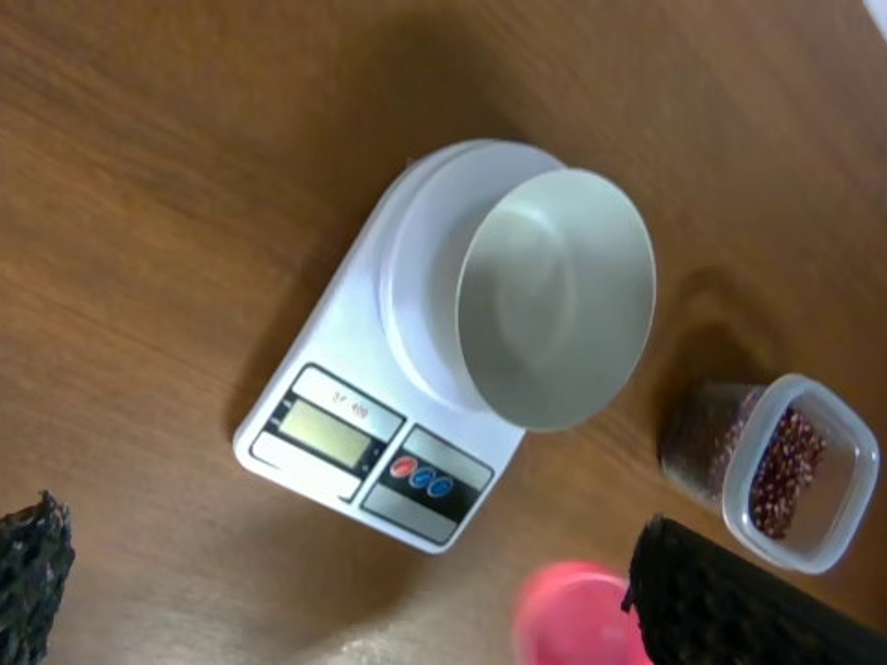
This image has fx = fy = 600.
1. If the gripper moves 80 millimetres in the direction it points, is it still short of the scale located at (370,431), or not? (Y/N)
Y
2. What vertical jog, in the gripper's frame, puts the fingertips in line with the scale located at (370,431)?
113 millimetres down
